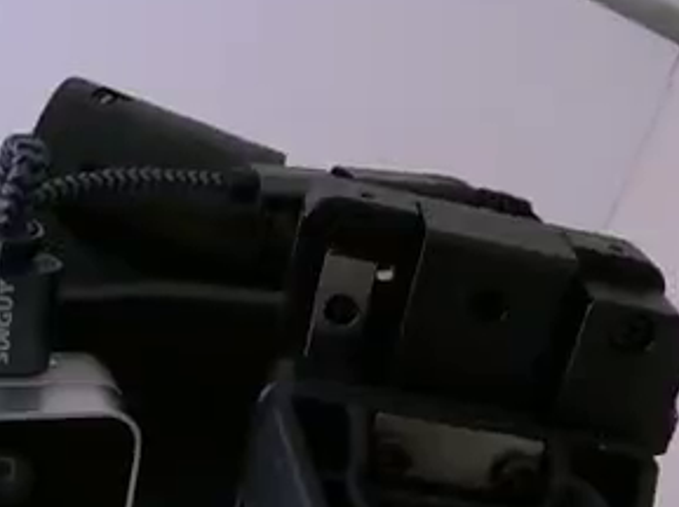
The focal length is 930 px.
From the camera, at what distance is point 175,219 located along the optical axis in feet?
0.68

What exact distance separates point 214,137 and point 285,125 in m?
0.62

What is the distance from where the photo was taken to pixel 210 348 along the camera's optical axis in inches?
6.75

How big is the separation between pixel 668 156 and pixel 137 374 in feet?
2.41

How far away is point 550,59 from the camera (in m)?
0.87

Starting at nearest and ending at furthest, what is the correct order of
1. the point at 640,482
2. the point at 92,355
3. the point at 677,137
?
1. the point at 640,482
2. the point at 92,355
3. the point at 677,137

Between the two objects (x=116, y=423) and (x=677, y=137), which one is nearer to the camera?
(x=116, y=423)

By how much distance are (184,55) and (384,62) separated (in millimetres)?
177

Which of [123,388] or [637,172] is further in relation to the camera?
[637,172]

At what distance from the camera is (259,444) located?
0.15 m

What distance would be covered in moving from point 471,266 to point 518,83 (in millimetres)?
748

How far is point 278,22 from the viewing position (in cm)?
83.8

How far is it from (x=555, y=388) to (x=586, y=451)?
0.039ft

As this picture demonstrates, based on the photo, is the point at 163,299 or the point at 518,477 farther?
the point at 163,299

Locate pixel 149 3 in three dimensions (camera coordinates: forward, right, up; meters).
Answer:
(0.824, -0.163, 0.215)

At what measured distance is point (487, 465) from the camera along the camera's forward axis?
0.15 metres

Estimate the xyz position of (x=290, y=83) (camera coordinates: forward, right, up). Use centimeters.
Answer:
(84.4, -4.3, 15.1)

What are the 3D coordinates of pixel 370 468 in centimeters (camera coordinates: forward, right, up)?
(13.8, 0.5, -3.3)

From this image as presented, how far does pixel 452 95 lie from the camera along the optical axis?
0.86 m

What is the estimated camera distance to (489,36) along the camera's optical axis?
86.1 centimetres

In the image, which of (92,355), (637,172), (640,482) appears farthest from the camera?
(637,172)

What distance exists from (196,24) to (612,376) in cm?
73.6

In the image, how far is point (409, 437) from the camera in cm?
14.4
